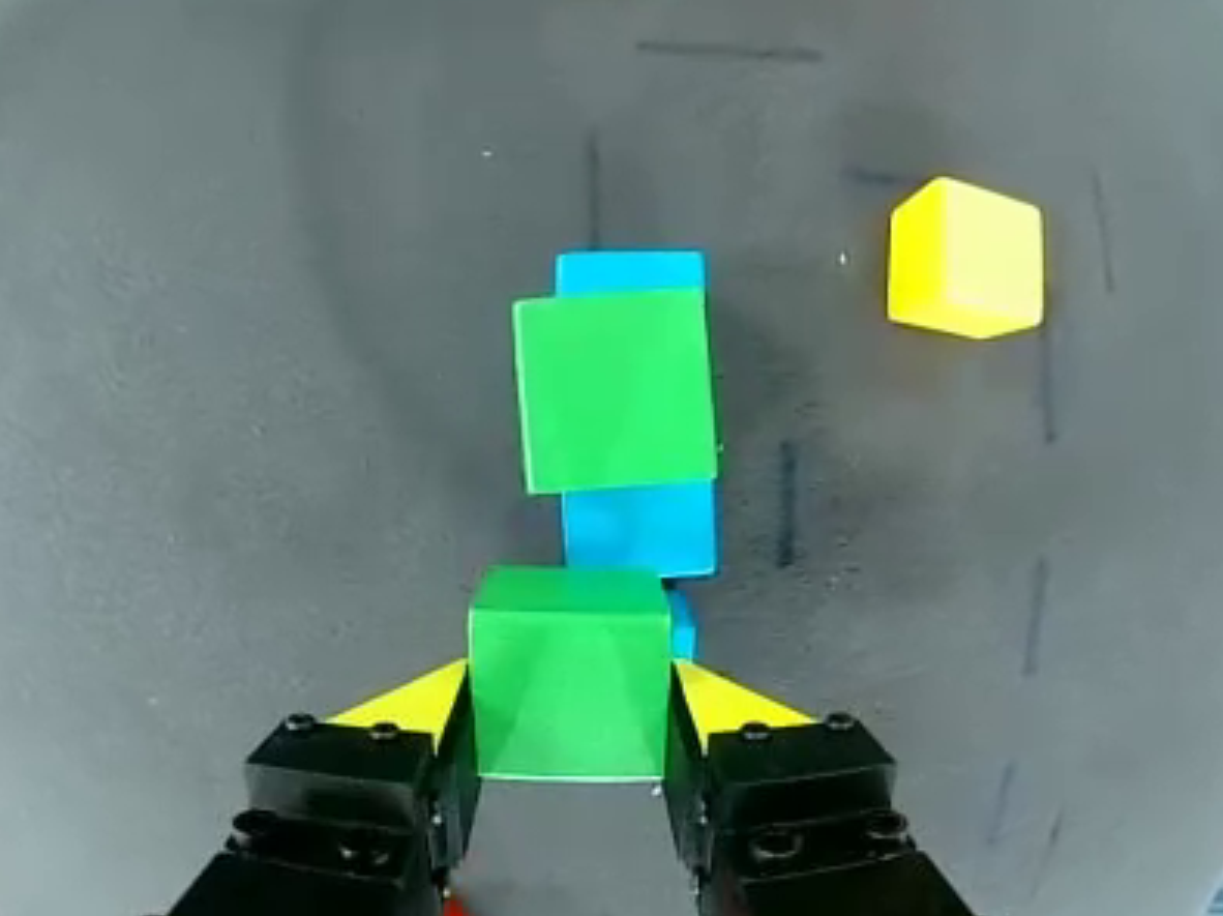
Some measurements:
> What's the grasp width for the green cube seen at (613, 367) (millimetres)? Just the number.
29
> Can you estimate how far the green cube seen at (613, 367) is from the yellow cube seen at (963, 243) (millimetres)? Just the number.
91
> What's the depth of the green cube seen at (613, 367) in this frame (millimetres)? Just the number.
98
